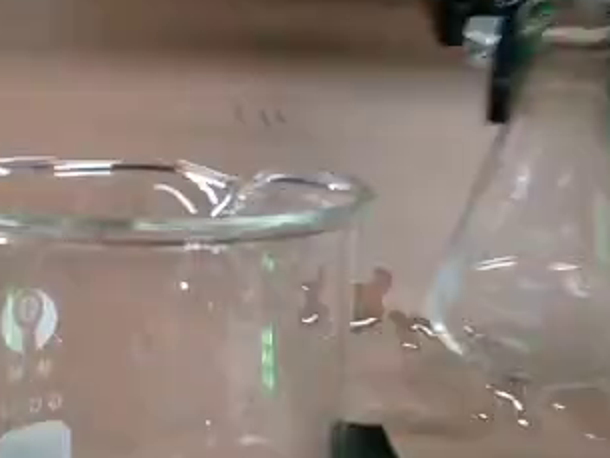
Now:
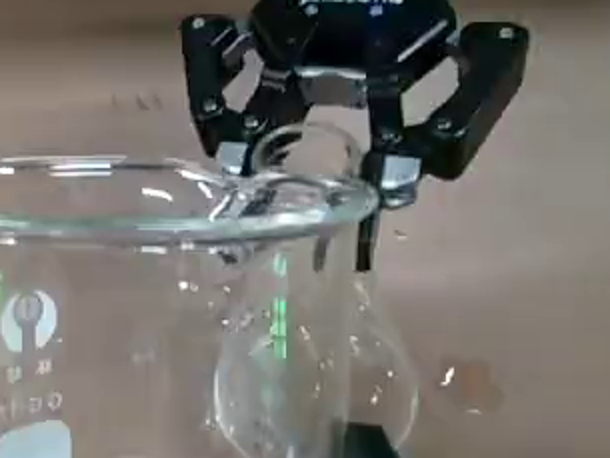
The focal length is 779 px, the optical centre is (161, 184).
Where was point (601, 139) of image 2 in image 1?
out of view
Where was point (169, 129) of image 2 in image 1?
[289, 142]
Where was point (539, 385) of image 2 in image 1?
out of view
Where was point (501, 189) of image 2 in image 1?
out of view
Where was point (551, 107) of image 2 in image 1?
out of view
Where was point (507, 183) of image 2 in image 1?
out of view
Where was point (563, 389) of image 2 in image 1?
out of view
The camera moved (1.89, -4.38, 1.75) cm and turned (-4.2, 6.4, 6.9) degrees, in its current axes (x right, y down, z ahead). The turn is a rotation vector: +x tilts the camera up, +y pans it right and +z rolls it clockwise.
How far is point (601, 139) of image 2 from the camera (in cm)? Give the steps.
Same point in image 1: out of view, so can't triangulate
Depth ≈ 57.0 cm
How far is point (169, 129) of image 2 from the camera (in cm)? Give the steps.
Same point in image 1: (289, 142)
Lens distortion: small
Without the rotation = (289, 142) rotated by (4.2, -6.4, -6.9) degrees = (192, 75)
Shift in y = 75 − 129 = -54 px
Pixels from centre = 75 − 184 = -109 px
Depth = (focal length × move down − pixels from centre × move ahead) ÷ shift = (779 × (-4.38) − (-109) × 1.75) ÷ (-54) = (-3412.02 − (-190.75)) ÷ (-54) = -3221.27 ÷ (-54) = 59.7 cm
